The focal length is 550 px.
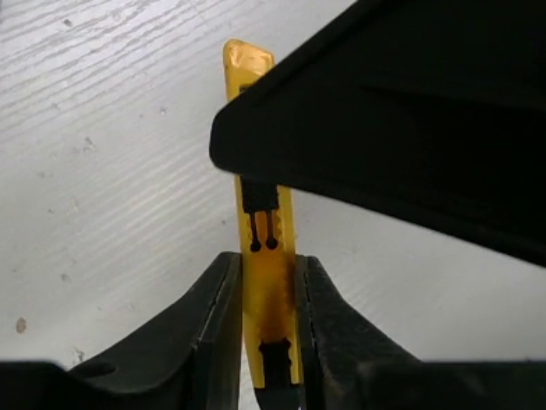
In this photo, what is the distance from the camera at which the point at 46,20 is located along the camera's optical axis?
0.229 metres

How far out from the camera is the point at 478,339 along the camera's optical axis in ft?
0.982

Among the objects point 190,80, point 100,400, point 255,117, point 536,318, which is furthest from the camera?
point 536,318

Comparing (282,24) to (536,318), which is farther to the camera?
(536,318)

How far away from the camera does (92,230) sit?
0.231 meters

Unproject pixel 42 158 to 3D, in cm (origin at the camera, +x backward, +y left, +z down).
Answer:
(-22.6, 9.4, -1.9)

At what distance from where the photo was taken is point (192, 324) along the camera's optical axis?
0.094 m

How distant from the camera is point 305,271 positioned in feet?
0.407

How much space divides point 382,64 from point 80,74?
0.558 feet

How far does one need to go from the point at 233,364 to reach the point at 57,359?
14.5 cm

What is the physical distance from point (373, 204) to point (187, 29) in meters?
0.179

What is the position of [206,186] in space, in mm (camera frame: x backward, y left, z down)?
(-250, 30, -9)

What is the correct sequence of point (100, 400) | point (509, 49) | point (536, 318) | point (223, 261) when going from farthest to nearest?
point (536, 318) > point (223, 261) > point (509, 49) > point (100, 400)

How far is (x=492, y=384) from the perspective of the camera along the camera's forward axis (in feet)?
0.107

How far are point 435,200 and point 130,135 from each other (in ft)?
0.563

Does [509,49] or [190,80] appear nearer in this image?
[509,49]

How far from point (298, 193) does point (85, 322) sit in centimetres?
11.2

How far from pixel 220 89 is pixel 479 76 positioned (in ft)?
0.580

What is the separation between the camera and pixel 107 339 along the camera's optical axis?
0.757ft

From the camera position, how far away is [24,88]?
224 millimetres

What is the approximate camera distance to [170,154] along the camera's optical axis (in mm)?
244

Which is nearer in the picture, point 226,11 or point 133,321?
point 133,321

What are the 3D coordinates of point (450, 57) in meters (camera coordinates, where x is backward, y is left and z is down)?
(-0.093, -0.031, -0.025)
